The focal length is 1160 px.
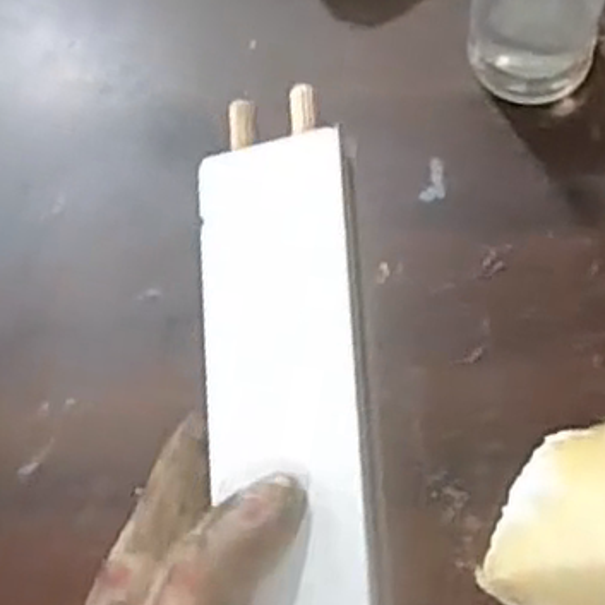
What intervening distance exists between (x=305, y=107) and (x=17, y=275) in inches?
10.70

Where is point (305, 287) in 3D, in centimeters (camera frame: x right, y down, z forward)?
(0.1, -0.4, 32.5)

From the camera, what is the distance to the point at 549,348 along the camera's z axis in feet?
1.759

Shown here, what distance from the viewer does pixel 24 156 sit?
60.9cm

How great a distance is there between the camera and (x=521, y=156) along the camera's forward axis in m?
0.583

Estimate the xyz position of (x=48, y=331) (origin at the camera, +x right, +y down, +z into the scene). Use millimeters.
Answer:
(-119, 15, 564)

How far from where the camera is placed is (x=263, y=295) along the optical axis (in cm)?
33.1

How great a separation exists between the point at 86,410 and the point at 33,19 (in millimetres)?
225

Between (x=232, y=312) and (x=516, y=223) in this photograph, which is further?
(x=516, y=223)

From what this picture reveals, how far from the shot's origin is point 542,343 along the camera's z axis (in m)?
0.538

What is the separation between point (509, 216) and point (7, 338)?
248 mm

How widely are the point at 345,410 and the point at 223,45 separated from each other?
0.354 m

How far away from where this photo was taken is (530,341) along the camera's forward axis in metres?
0.539

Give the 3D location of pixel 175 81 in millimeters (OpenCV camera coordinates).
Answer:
(-64, -112, 618)

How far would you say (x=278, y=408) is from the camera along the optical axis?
0.320m

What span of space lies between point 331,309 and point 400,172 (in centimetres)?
27.3

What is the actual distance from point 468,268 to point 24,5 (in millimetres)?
281

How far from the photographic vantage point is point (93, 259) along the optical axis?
0.577 metres

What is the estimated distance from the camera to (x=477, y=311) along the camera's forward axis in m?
0.546
